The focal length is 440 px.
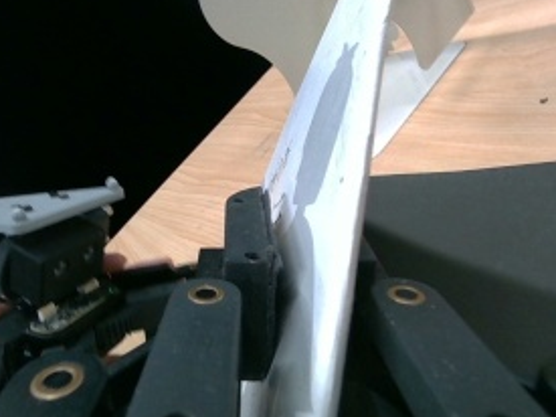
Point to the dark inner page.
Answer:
(512, 258)

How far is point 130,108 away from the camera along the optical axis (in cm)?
112.4

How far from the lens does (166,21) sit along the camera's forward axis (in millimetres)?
1122

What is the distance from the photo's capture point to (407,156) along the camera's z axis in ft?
0.992

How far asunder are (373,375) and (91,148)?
3.796 feet

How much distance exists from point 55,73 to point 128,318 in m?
1.005

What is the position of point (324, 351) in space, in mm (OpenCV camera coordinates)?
(7, 21, 65)

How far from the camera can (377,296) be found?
75 millimetres

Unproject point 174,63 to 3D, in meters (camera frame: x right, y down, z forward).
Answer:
(-0.279, -0.391, 1.158)

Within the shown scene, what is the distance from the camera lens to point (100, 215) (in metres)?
0.226

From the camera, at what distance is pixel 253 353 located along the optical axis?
0.080 metres

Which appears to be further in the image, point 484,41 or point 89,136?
point 89,136

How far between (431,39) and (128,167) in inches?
38.85

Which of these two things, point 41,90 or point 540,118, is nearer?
point 540,118

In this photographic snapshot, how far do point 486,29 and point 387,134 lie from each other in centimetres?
12.1

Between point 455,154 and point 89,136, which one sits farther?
point 89,136

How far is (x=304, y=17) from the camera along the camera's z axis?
0.358 metres

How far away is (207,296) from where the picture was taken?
0.237 ft
